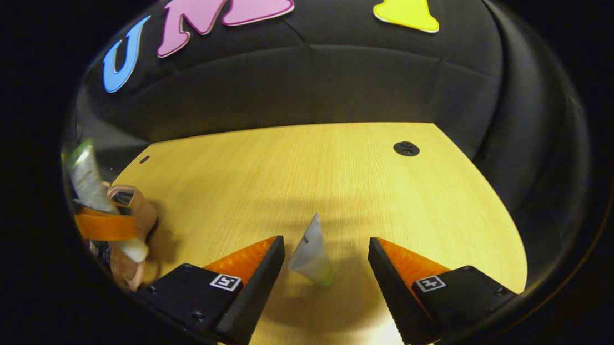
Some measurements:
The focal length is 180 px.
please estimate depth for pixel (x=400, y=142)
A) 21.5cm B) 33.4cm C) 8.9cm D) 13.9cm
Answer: B)
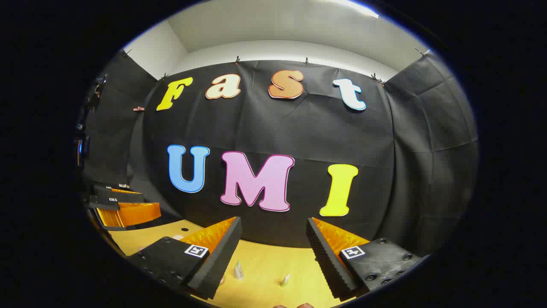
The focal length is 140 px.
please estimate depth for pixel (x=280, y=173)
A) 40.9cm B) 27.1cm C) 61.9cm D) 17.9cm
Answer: C)
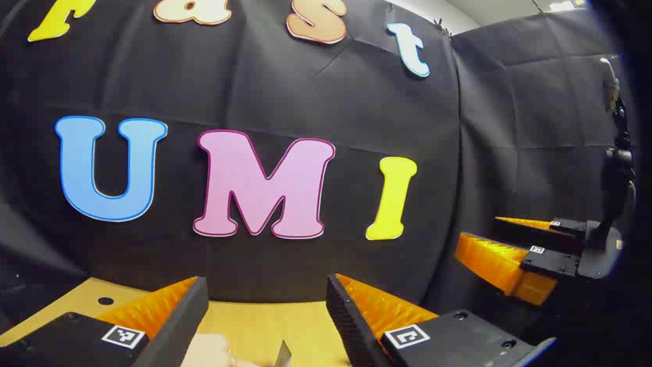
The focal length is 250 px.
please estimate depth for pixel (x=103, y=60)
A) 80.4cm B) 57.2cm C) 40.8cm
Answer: C)
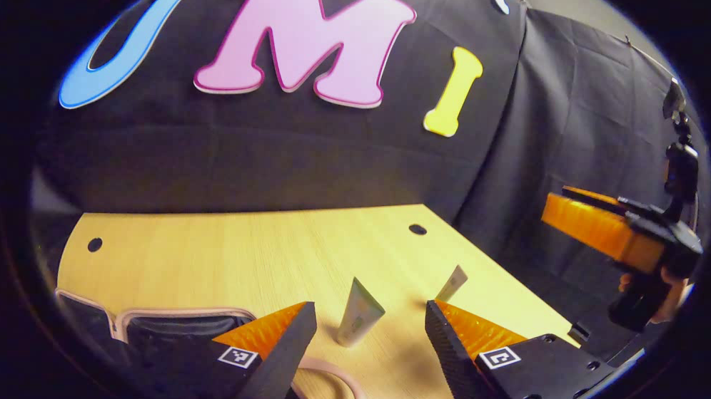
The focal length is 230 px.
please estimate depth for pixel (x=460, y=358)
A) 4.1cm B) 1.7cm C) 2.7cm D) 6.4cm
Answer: D)
